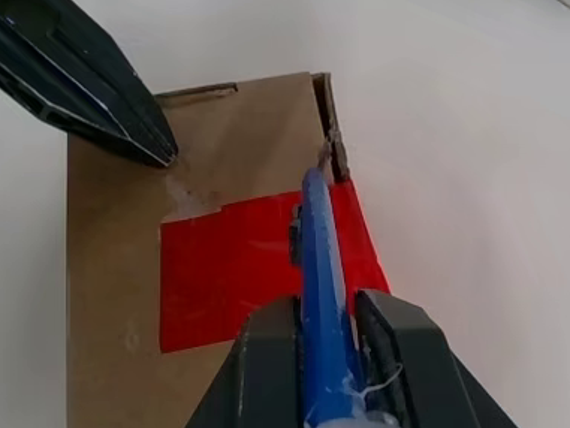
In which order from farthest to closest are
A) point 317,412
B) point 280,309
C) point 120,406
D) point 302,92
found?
1. point 302,92
2. point 120,406
3. point 280,309
4. point 317,412

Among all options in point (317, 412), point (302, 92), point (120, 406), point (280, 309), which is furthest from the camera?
point (302, 92)

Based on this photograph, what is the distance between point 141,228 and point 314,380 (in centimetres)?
12.6

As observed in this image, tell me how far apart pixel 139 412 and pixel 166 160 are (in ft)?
0.27

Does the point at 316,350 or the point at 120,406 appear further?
the point at 120,406

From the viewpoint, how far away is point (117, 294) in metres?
0.17

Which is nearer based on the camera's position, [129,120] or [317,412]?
[317,412]

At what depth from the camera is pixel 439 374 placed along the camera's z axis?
2.67 inches

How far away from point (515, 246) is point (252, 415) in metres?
0.20

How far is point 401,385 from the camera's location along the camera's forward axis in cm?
6.8

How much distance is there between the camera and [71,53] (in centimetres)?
17.3

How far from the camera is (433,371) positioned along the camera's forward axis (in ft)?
0.22

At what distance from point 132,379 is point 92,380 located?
0.01 m

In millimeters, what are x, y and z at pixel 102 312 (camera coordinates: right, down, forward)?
(-53, 28, 168)

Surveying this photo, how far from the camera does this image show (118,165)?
0.645 feet

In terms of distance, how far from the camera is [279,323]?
7.9 cm

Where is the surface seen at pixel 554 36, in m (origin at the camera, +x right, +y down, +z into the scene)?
(0.135, -0.089, 0.297)

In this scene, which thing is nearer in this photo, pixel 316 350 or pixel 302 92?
pixel 316 350

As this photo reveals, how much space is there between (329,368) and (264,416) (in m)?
0.01

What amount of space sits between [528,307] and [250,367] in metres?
0.19

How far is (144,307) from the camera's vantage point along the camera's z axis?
16.9 centimetres

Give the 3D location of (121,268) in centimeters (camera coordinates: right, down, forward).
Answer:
(-4.9, 1.7, 17.6)

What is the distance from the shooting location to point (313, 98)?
0.20m
